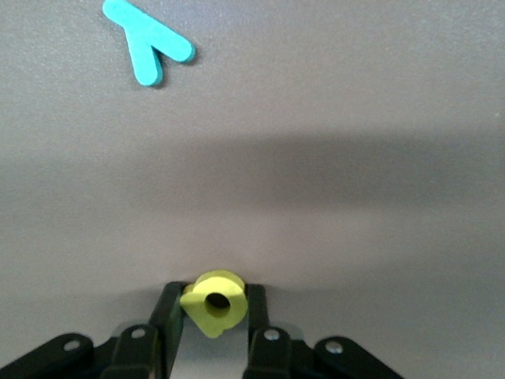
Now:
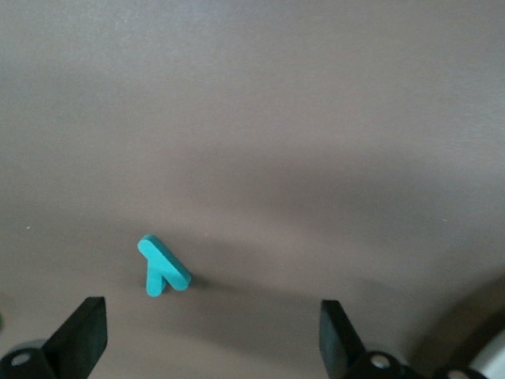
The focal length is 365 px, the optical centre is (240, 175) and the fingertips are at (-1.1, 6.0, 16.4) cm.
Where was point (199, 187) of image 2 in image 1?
out of view
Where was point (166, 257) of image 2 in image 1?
[149, 15]
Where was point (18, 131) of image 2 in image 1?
out of view
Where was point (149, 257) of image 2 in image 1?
[125, 22]
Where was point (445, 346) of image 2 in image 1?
out of view
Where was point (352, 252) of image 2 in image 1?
out of view
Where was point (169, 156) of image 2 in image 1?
out of view
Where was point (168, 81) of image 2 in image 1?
out of view
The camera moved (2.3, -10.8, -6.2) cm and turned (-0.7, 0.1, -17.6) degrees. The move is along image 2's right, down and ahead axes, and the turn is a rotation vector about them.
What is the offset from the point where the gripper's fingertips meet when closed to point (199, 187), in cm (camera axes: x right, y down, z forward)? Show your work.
Same point in image 1: out of view, so can't triangulate
Estimated depth ≈ 19.0 cm
Right of the camera = (x - centre x) × depth / focal length = (199 - 240) × 19.0 / 365 = -2.1 cm
Down from the camera = (y - centre y) × depth / focal length = (187 - 175) × 19.0 / 365 = 0.6 cm
From the fingertips = (right, down, depth) - fingertips = (-2.1, 0.6, 19.0) - (-1.1, 6.0, 16.4) = (-1.0, -5.4, 2.6) cm
If I closed now, would that point be between the fingertips? no
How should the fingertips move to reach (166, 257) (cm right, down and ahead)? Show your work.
Same point in image 1: (149, 15)
Lens distortion: small
Without the rotation = (149, 15) rotated by (0.7, -0.1, 17.6) degrees = (201, -11)
Parallax in y = -11 - 257 = -268 px
Pixels from centre = -11 - 175 = -186 px
Depth = (focal length × move down - pixels from centre × move ahead) / parallax = (365 × (-10.8) - (-186) × (-6.2)) / (-268) = (-3942 - 1153.2) / (-268) = -5095.2 / (-268) = 19.0 cm
Right of the camera = (x - centre x) × depth / focal length = (166 - 240) × 19.0 / 365 = -3.9 cm
Down from the camera = (y - centre y) × depth / focal length = (257 - 175) × 19.0 / 365 = 4.3 cm
From the fingertips = (right, down, depth) - fingertips = (-3.9, 4.3, 19.0) - (-1.1, 6.0, 16.4) = (-2.8, -1.7, 2.6) cm
If I closed now, would that point be between the fingertips? no
